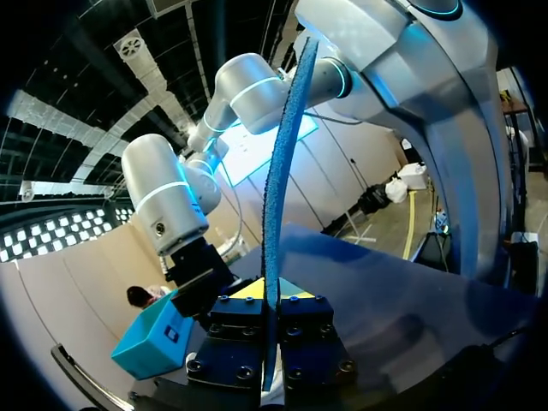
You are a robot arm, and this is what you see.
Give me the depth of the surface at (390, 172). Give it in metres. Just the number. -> 2.29
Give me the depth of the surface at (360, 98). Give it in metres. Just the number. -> 0.37
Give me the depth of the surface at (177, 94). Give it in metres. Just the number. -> 3.53
